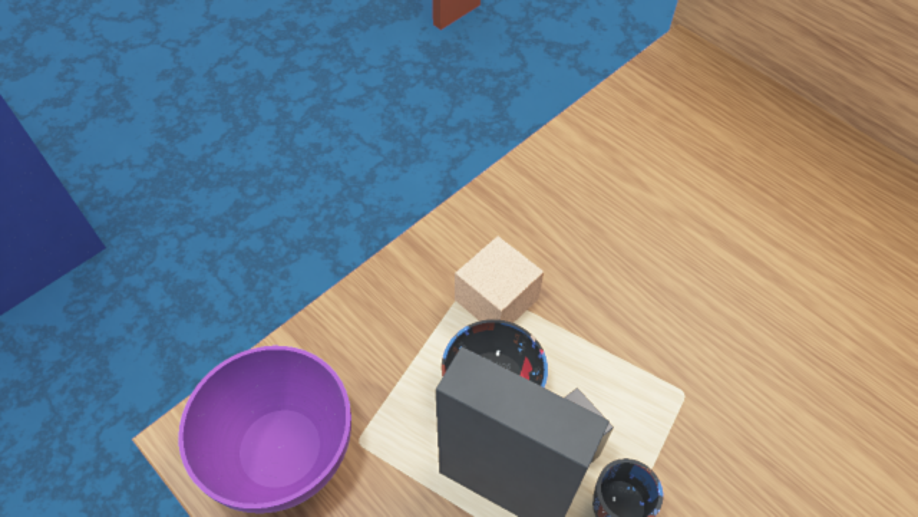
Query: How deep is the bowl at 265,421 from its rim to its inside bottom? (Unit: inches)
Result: 2.7
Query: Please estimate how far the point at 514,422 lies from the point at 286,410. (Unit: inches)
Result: 12.0
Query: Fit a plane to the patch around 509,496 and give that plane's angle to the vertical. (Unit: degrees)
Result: 0
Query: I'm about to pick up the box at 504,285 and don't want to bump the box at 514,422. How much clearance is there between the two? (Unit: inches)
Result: 4.7
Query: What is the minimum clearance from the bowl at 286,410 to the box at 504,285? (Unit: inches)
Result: 6.5
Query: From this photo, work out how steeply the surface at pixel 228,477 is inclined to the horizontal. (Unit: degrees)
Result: 48
